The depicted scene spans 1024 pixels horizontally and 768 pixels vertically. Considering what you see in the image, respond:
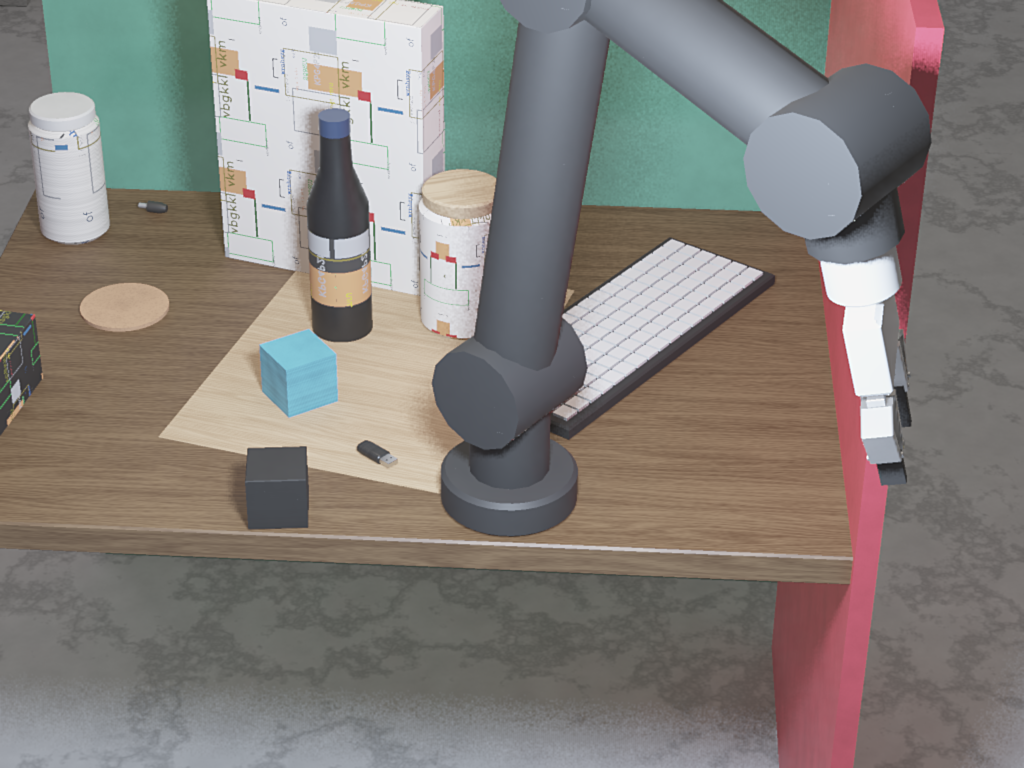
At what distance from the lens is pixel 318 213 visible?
6.854 ft

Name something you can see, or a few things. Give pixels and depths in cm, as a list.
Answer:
- jar [68, 168]: 226.6 cm

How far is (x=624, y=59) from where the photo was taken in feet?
8.08

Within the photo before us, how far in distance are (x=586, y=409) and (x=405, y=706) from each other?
727 mm

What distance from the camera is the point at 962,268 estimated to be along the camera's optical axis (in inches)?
139.09

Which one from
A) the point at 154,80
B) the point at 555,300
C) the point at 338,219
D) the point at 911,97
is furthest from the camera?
the point at 154,80

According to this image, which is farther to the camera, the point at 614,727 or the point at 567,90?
the point at 614,727

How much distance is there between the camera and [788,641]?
249.2cm

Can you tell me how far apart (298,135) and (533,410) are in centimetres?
50.0

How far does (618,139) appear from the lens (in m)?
2.52

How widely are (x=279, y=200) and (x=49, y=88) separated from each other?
6.434 ft

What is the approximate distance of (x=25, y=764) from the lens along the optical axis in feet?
8.36

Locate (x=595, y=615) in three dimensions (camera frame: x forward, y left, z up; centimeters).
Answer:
(278.6, -10.5, -29.2)

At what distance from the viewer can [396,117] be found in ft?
7.01

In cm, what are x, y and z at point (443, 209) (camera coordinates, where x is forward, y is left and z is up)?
(209.0, 6.5, 16.5)

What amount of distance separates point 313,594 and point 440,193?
86.3cm

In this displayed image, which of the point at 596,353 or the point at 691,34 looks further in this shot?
the point at 596,353

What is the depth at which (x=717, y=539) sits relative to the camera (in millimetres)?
1897
